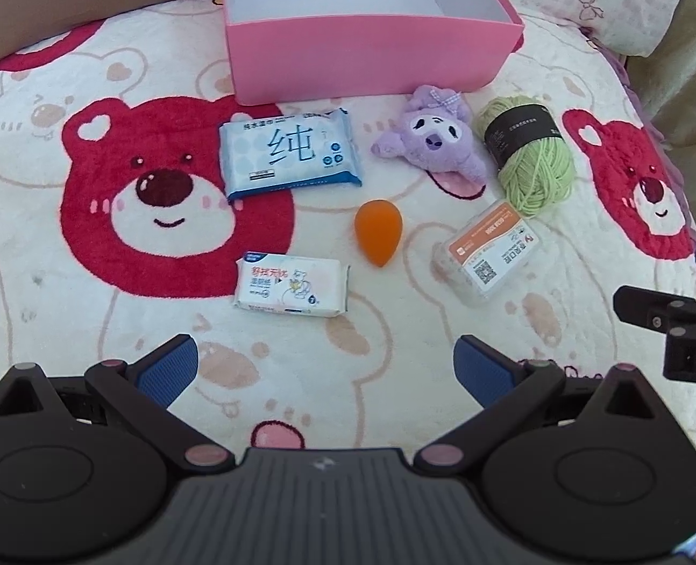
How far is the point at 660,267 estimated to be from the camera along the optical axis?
379mm

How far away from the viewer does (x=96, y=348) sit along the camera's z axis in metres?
0.28

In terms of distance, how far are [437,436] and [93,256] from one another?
1.073 ft

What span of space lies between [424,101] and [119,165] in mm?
306

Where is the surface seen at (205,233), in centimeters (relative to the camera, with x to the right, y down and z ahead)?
(-12.1, -4.1, 32.5)

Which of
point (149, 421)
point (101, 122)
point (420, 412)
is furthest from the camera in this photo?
point (101, 122)

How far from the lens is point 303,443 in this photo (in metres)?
0.28

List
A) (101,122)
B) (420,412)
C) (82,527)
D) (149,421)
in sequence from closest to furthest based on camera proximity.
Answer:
(82,527)
(149,421)
(420,412)
(101,122)

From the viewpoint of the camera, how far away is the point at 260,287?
302 millimetres

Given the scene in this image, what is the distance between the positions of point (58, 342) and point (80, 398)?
0.26 m

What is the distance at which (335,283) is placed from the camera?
311mm

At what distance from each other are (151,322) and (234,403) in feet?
0.31

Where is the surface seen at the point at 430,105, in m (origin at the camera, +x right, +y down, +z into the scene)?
(0.083, -0.170, 0.358)

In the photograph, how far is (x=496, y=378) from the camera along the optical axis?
111 mm

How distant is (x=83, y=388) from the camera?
0.275ft

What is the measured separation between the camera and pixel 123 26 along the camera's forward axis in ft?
1.21

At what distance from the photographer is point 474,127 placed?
15.21 inches

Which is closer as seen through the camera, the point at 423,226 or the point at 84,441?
the point at 84,441

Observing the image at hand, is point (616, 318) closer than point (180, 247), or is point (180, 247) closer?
point (180, 247)

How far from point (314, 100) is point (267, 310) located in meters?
0.22

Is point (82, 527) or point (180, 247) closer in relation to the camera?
point (82, 527)

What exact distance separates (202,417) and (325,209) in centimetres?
20.3

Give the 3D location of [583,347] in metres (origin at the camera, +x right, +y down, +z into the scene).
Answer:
(0.229, 0.067, 0.339)
